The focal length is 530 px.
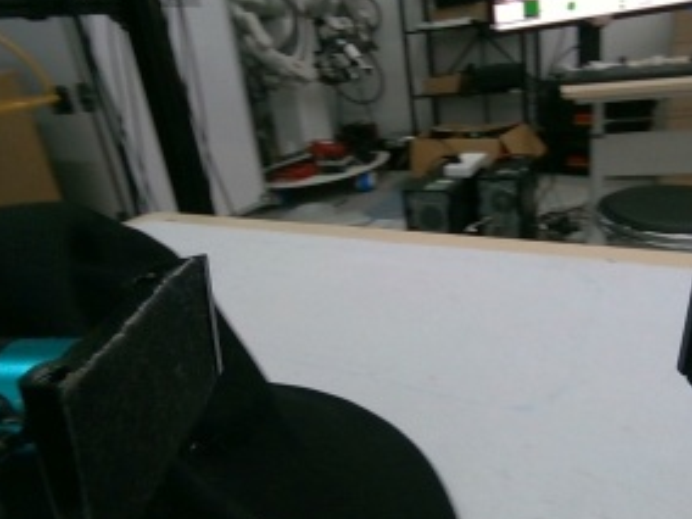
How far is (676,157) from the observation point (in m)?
1.654

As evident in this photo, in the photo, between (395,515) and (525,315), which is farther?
(525,315)

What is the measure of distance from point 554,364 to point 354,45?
3.126 meters

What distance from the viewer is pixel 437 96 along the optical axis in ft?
10.404

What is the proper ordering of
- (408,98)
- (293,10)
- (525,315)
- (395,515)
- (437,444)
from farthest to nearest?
(408,98)
(293,10)
(525,315)
(437,444)
(395,515)

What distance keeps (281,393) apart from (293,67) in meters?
2.781

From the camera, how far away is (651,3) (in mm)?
1446

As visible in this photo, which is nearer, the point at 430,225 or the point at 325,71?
the point at 430,225

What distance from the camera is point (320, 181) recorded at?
2.875 meters

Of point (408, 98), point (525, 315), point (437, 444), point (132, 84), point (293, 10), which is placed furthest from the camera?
point (408, 98)

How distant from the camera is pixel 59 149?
2.170 m

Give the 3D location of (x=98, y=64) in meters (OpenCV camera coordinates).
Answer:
(-0.667, -0.530, 1.492)

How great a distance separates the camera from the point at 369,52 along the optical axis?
3.318m

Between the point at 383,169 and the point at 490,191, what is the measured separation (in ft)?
5.236

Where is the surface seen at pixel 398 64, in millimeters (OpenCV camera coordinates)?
(341, -1248, 3362)

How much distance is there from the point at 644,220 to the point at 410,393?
97.1cm

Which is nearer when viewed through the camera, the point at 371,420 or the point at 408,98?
the point at 371,420

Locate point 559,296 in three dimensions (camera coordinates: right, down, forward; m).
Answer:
(0.157, 0.027, 0.377)

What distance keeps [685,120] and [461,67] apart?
4.838 ft

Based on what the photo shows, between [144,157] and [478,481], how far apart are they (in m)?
1.524

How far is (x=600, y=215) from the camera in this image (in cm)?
116.9

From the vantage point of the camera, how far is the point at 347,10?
337.5 centimetres

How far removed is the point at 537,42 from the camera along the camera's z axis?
9.371 feet
